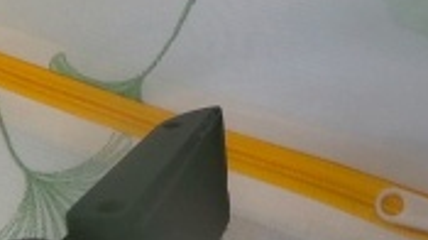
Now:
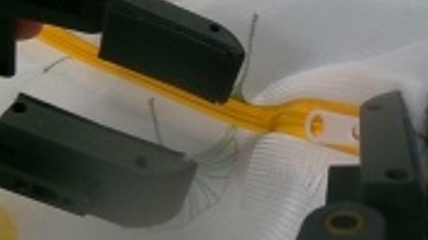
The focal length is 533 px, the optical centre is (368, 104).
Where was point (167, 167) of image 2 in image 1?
moved
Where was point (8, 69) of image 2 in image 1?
out of view
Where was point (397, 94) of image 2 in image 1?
moved
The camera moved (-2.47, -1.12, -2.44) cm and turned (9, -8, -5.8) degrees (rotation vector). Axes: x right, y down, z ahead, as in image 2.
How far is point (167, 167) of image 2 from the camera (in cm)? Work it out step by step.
Same point in image 1: it moved, so can't triangulate
Depth ≈ 13.3 cm
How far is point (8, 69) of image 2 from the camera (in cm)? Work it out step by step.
Same point in image 1: out of view, so can't triangulate
Depth ≈ 16.6 cm
